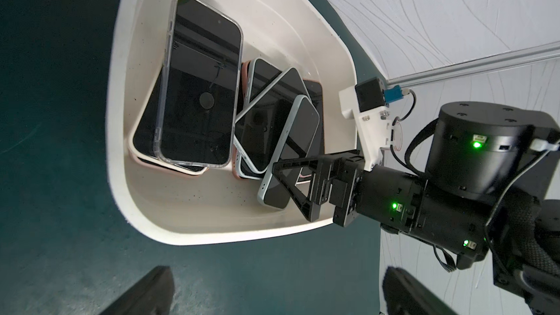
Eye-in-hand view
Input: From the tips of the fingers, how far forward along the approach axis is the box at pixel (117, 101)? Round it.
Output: About 3 inches along the axis.
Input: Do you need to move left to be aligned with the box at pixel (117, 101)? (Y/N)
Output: Y
